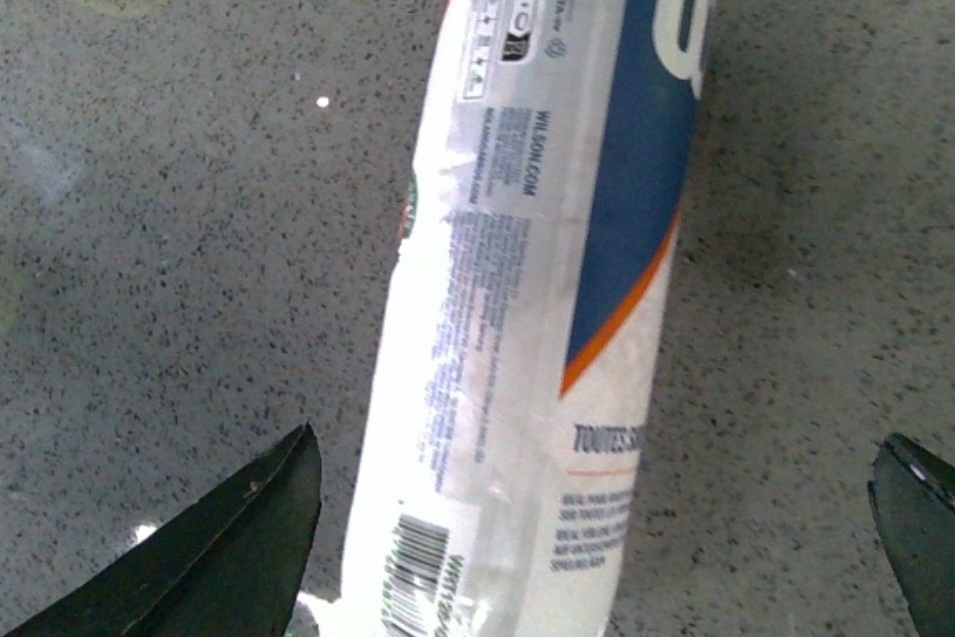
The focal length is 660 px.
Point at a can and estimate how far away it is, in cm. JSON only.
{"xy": [524, 317], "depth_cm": 14.9}
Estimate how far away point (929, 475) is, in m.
0.087
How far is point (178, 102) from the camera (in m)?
0.274
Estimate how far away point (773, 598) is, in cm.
19.2
